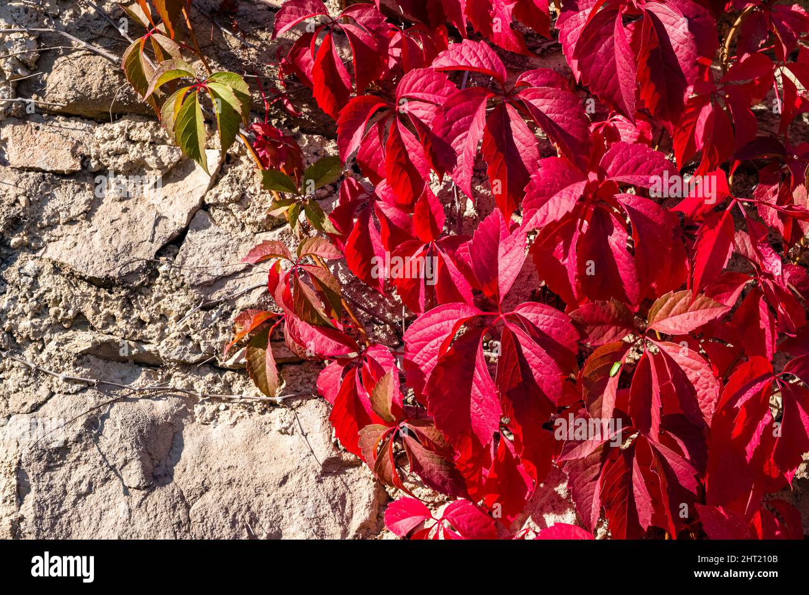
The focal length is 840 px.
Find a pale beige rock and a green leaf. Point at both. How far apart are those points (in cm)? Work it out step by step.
Pale beige rock: pixel (132, 225), depth: about 94.2 cm
Green leaf: pixel (191, 131), depth: about 84.9 cm
Difference in the image plane: about 12.6 cm
Depth difference = 94.2 - 84.9 = 9.3 cm
Straight-line distance = sqrt(difference in the image plane^2 + depth difference^2) = sqrt(12.6^2 + 9.3^2) = 15.7 cm
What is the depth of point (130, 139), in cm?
95.7
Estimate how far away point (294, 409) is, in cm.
94.2
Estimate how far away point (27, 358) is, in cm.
90.8
